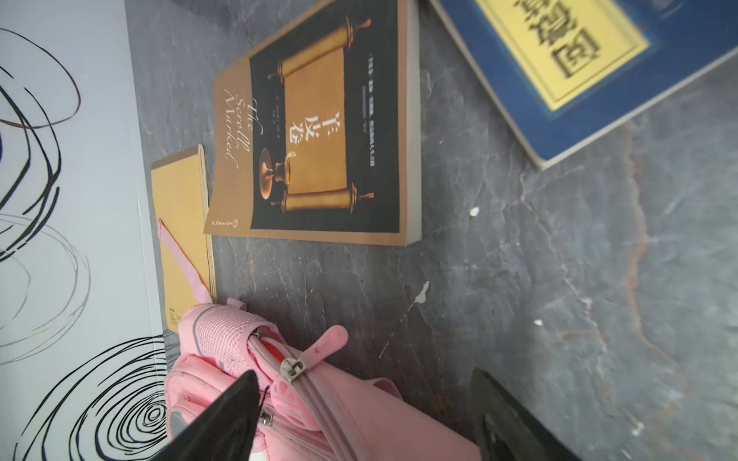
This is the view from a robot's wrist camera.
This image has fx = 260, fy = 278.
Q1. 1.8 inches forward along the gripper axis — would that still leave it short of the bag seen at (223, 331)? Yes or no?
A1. yes

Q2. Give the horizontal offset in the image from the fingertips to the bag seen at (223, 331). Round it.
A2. left 11 centimetres

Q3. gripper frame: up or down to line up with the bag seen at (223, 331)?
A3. down

